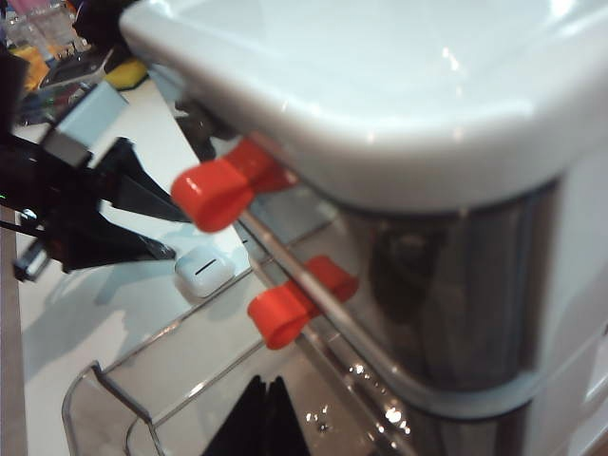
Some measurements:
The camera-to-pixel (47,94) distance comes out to 889 millimetres.
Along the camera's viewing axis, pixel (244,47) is 74 millimetres out.
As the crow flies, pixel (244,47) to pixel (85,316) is 410 millimetres.
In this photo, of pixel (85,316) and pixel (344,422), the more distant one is pixel (85,316).
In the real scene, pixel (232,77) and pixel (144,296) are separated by 383 millimetres, point to point.
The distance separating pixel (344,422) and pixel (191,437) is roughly 105 millimetres.
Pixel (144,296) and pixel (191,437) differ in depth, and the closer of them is pixel (191,437).
